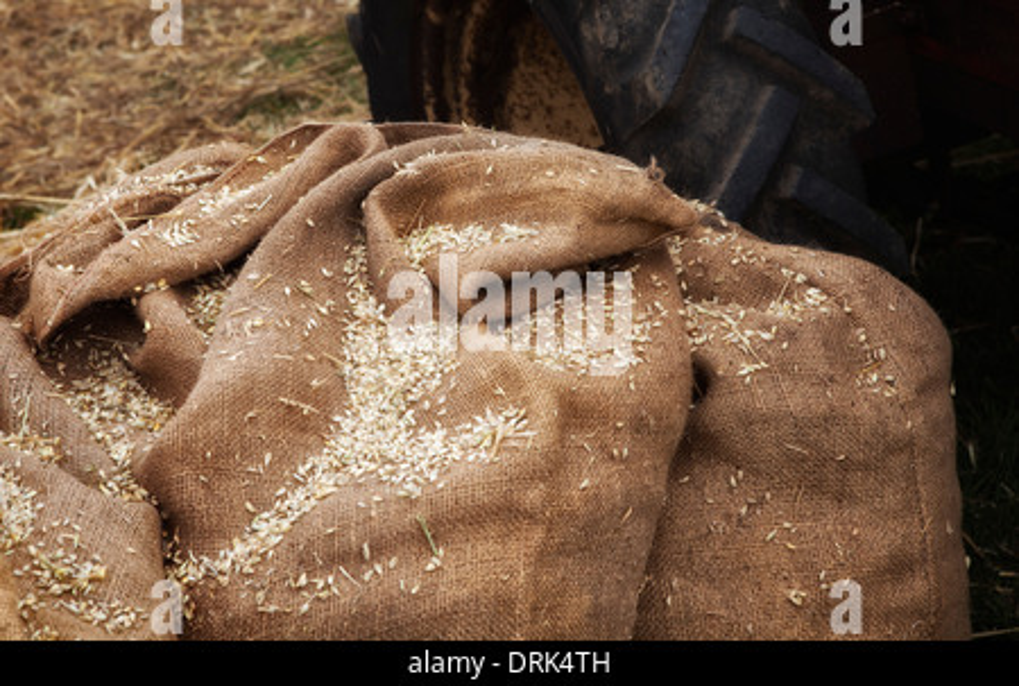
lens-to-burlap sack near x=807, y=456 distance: 2.0 m
